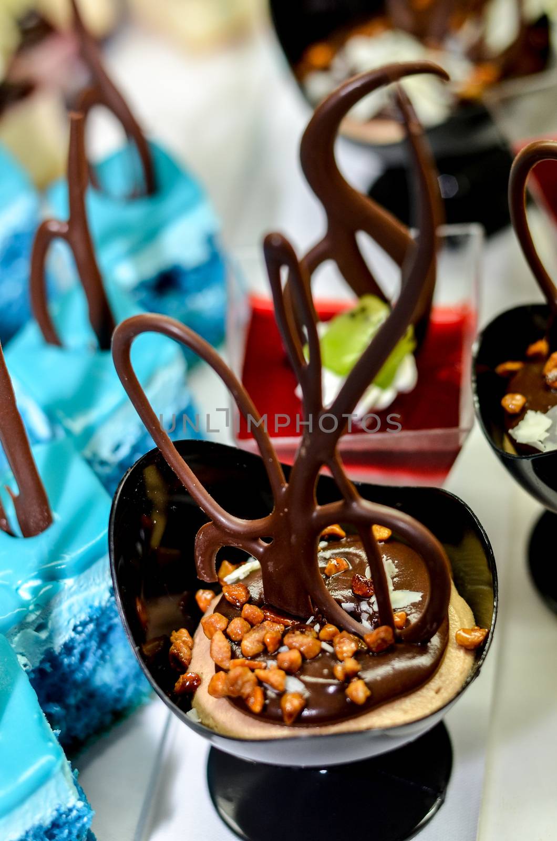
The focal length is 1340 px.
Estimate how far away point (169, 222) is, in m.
0.329
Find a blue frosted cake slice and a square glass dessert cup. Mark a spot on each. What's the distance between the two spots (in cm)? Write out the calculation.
Blue frosted cake slice: at (156, 239), depth ~ 32.8 cm
Square glass dessert cup: at (412, 414), depth ~ 28.3 cm
Difference across the image ~ 7.2 cm
Depth difference = 32.8 - 28.3 = 4.5 cm
Straight-line distance = sqrt(difference across the image**2 + depth difference**2) = sqrt(7.2**2 + 4.5**2) = 8.5 cm
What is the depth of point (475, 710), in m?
0.256
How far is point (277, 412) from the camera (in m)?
0.286
